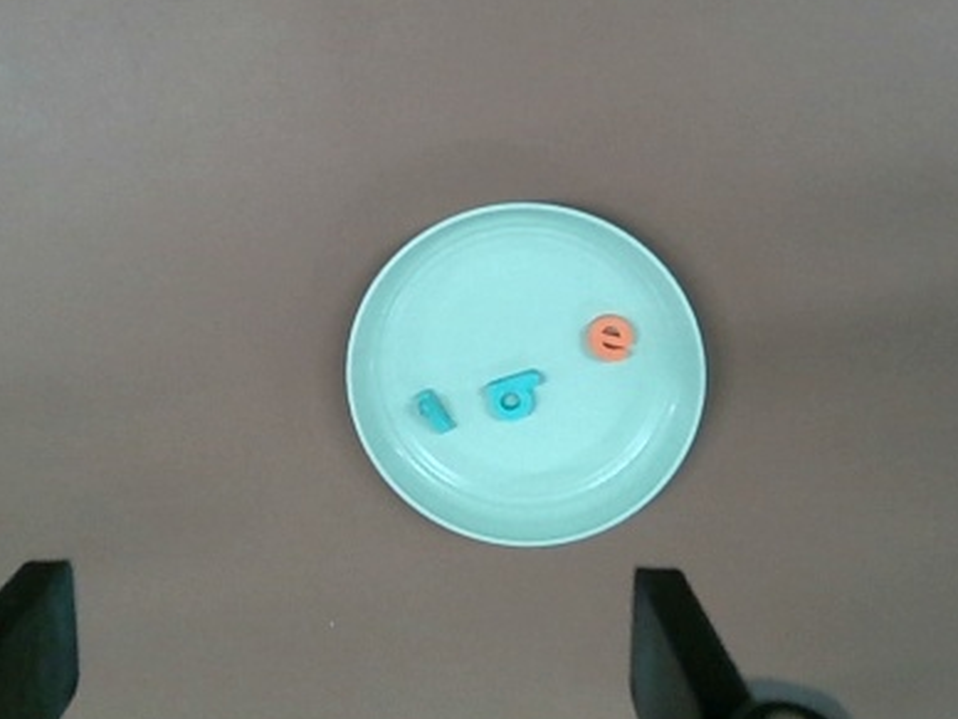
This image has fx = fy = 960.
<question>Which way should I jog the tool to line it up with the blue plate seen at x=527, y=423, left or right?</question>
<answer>Right</answer>
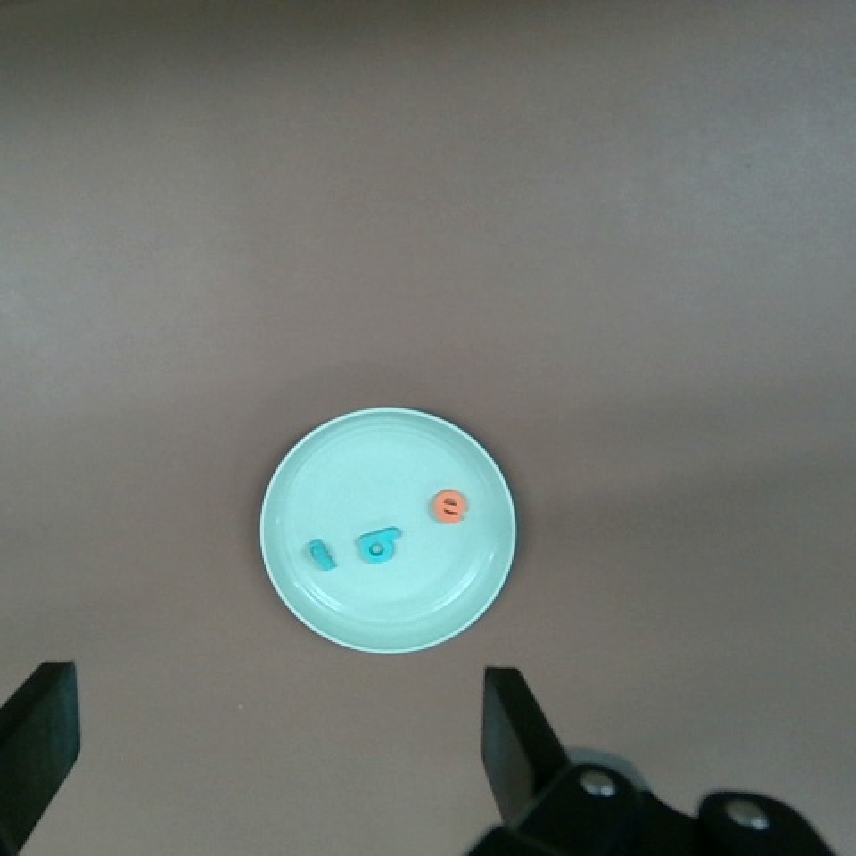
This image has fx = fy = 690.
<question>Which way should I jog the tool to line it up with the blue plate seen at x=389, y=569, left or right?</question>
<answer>Right</answer>
